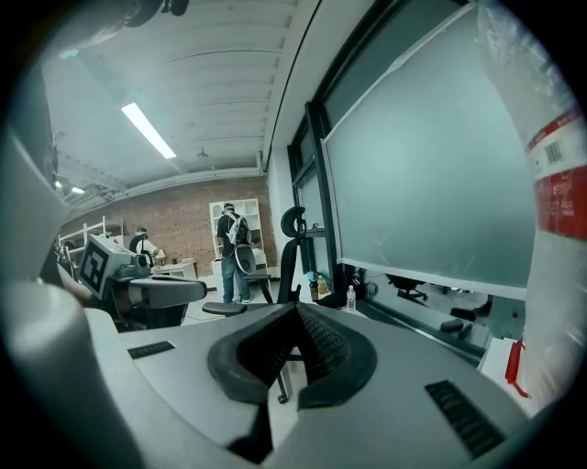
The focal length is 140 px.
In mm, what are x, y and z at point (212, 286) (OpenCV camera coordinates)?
(-1811, 1109, 2600)

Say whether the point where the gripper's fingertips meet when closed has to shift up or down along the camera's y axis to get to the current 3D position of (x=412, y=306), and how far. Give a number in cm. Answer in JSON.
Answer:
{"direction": "down", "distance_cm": 43.2}

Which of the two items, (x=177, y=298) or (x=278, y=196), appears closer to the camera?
(x=177, y=298)

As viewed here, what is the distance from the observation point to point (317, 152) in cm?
127.9

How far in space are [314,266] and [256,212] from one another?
5.359ft

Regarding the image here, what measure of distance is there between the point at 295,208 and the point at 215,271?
2.21m

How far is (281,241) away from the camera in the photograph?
2.41 meters

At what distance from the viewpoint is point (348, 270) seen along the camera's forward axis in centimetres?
131.1

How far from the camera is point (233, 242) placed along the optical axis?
1.98 metres

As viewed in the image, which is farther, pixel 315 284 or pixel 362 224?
pixel 315 284

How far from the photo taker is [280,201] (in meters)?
2.16

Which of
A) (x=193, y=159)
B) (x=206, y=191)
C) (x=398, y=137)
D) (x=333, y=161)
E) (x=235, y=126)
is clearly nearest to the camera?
(x=398, y=137)

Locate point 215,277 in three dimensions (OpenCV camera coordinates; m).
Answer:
(-1.463, 0.762, 2.213)

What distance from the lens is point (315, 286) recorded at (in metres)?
1.32

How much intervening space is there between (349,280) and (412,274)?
2.221 ft

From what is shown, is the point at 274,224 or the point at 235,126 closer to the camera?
the point at 235,126

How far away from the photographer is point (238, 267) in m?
2.13

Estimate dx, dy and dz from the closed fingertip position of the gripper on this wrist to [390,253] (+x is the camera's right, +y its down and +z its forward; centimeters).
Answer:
(61.6, 6.8, 69.0)

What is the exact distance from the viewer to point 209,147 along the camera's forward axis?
83.52 inches

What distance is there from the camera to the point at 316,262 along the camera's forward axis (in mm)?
2141

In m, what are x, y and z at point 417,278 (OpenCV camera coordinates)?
(0.678, 0.248, 0.609)

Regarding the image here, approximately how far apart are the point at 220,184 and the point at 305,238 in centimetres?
233.3

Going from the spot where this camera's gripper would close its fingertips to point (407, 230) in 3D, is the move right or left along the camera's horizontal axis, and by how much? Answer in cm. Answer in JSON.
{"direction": "right", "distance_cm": 63.6}

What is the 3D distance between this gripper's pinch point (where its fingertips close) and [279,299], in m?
0.61

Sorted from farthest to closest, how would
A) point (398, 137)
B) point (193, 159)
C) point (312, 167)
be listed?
point (193, 159)
point (312, 167)
point (398, 137)

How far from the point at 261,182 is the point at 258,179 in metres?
0.11

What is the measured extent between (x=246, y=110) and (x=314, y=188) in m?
1.53
